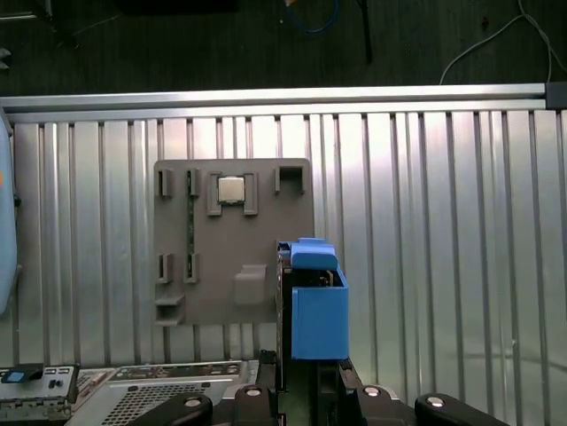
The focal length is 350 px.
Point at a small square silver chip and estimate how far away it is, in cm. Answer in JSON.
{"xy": [231, 185], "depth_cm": 44.9}
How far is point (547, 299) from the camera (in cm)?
47.9
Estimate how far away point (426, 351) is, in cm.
47.4
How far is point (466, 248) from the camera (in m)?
0.48
